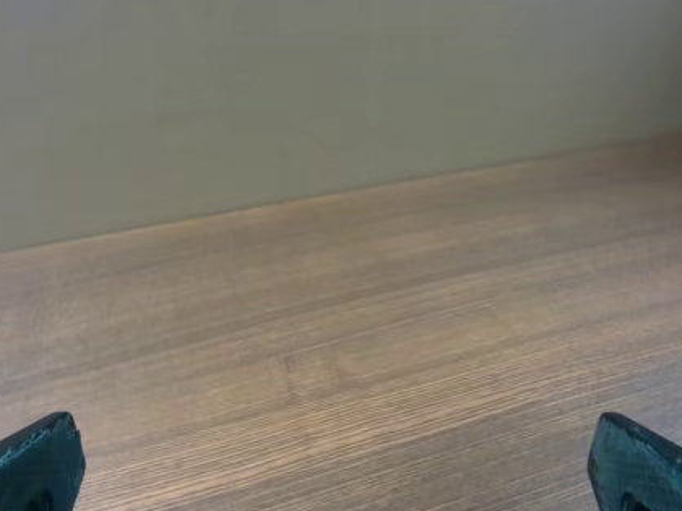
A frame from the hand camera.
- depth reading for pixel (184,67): 0.520 m
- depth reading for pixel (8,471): 0.076 m
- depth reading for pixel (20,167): 0.523 m
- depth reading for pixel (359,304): 0.440 m
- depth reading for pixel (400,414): 0.334 m
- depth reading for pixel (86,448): 0.324 m
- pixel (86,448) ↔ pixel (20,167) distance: 0.331 m
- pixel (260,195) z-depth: 0.617 m
